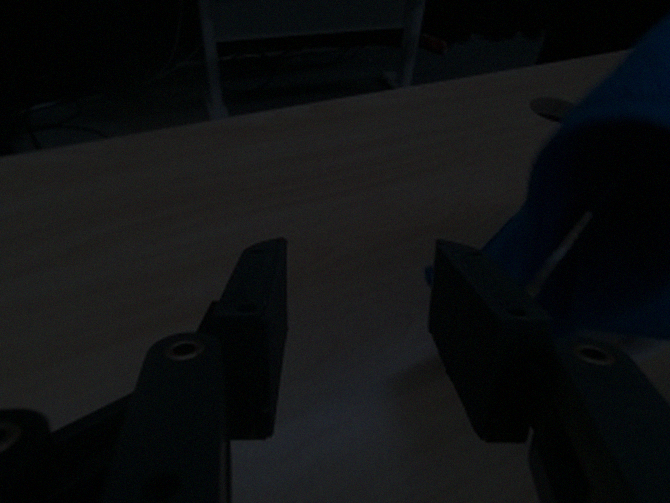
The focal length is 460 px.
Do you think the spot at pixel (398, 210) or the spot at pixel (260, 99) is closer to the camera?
the spot at pixel (398, 210)

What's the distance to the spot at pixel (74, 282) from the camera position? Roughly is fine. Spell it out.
two hundred fifty millimetres

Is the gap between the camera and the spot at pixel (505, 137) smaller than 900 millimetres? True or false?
true

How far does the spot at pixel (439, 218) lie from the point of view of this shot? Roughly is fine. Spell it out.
three hundred ten millimetres

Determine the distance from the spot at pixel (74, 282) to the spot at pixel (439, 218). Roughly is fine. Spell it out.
two hundred twenty-nine millimetres

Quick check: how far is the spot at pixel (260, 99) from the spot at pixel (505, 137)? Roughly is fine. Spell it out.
one thousand four hundred thirty millimetres

